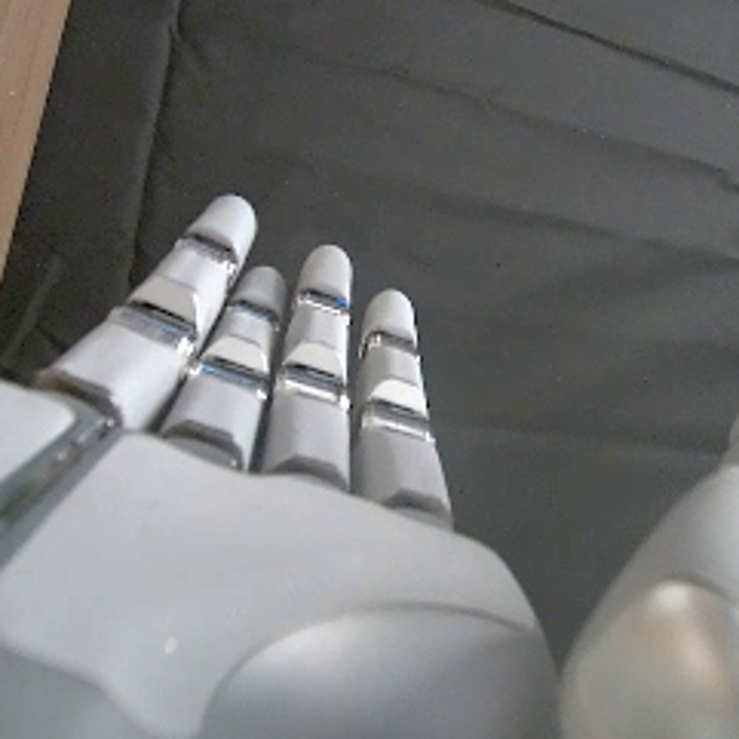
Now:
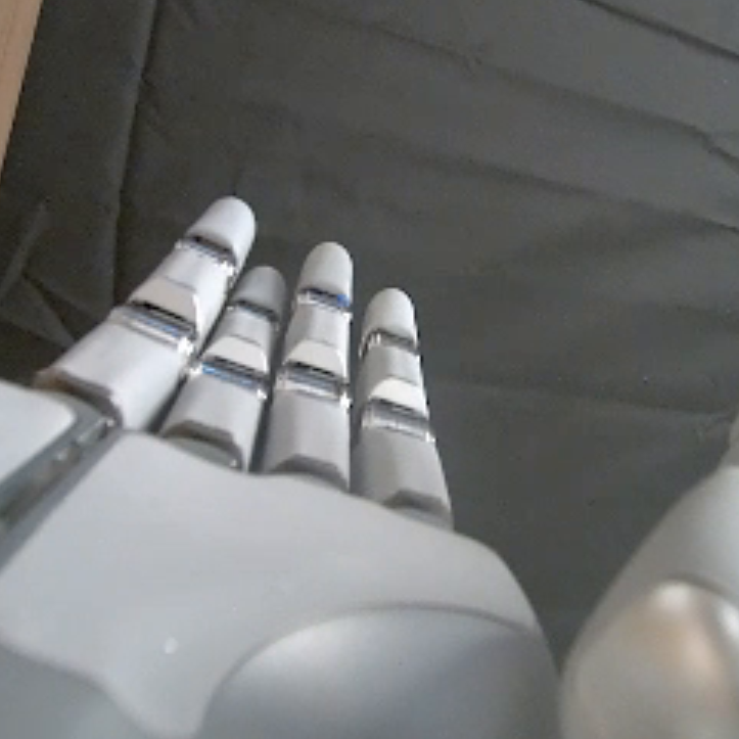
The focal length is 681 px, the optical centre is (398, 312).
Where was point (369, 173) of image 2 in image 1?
[383, 217]
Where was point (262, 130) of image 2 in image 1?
[275, 177]
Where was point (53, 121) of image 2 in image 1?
[68, 173]
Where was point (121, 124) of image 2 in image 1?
[135, 174]
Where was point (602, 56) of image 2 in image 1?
[615, 96]
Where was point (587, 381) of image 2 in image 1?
[607, 424]
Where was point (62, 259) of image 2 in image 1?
[75, 311]
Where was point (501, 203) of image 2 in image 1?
[516, 245]
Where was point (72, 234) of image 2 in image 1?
[85, 285]
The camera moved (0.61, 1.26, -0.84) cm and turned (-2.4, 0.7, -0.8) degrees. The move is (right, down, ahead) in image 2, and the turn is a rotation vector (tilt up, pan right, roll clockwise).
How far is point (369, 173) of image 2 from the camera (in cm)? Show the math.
In image 1: (383, 217)
Lens distortion: small, but non-square pixels can throw off triangulation
Depth ≈ 63.4 cm
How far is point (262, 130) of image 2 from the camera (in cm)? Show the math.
In image 1: (275, 177)
Lens distortion: small, but non-square pixels can throw off triangulation
Depth ≈ 60.2 cm
